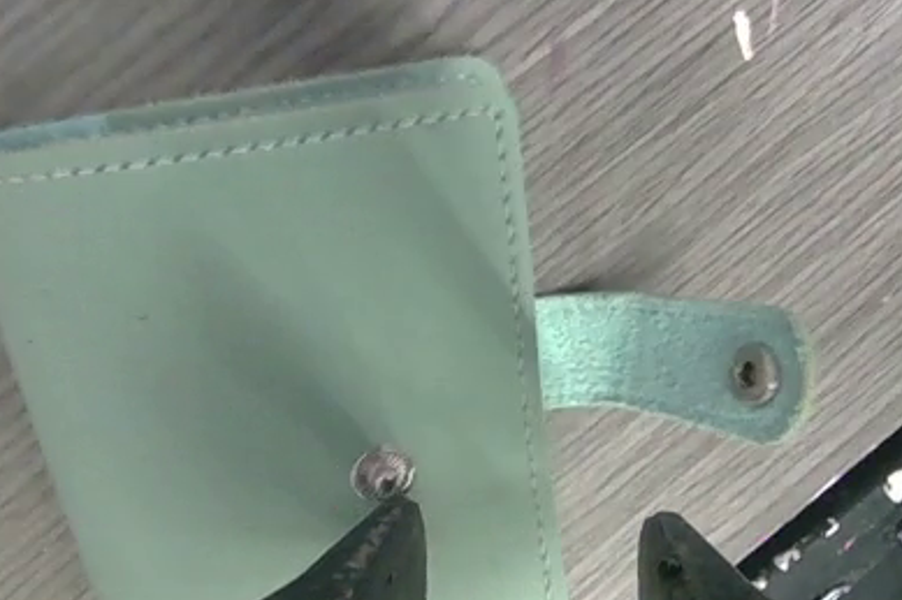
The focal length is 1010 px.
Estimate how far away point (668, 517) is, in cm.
13.3
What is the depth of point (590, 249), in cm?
17.7
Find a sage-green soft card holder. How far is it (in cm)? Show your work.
Position in the image: (251, 249)
Edges: (46, 462), (539, 384)
Size in pixels = √((539 - 46)² + (462 - 384)²) = 499 px
Real size ≈ 7.2 cm
Depth = focal length · real size / size in pixels = 1010 · 7.2 / 499 = 14.6 cm
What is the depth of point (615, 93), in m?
0.168
